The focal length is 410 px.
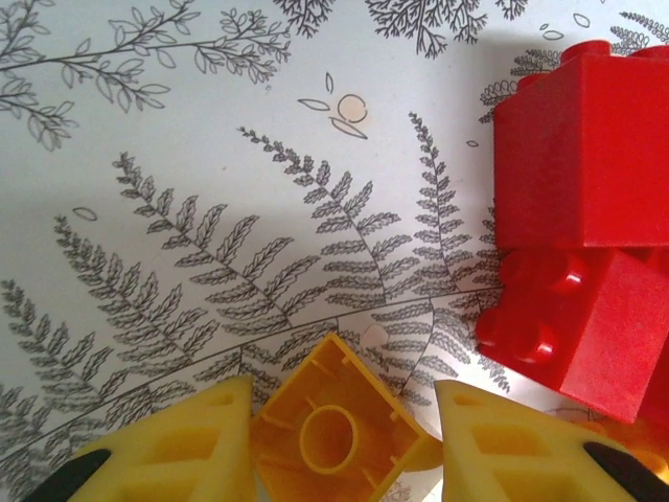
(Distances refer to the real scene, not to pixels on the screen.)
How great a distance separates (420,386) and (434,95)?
0.251 ft

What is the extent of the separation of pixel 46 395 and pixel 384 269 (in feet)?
0.28

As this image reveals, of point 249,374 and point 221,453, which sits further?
point 249,374

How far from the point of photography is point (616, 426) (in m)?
0.11

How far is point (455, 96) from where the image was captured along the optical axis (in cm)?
10.7

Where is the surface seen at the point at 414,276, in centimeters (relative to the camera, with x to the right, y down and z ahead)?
(2.0, 0.6, 10.6)

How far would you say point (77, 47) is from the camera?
9.2 cm

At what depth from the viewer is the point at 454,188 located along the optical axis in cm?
10.8

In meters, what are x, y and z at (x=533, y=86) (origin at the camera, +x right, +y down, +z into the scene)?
(0.045, -0.038, 0.094)

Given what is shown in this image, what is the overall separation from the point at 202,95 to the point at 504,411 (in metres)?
0.09

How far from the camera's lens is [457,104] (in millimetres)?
108

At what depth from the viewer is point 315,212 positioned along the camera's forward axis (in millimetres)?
102

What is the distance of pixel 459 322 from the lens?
0.11m

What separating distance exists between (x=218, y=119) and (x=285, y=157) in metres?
0.02

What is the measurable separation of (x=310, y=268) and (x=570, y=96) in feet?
0.22

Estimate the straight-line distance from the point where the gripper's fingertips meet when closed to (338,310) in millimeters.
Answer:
22

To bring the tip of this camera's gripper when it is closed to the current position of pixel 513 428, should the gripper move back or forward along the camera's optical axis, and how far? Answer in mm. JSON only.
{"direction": "back", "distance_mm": 23}

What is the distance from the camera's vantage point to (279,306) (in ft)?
0.33

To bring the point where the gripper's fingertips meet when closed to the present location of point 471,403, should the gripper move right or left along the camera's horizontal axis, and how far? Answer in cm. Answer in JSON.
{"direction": "right", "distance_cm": 2.4}

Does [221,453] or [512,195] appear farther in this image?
[512,195]

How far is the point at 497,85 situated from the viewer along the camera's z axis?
0.359 ft

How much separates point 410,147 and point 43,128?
0.09m

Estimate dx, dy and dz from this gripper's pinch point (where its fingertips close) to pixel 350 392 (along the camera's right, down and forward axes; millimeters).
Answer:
(1, -2, 1)

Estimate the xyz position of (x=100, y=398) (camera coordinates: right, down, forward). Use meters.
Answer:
(-0.055, 0.034, 0.094)
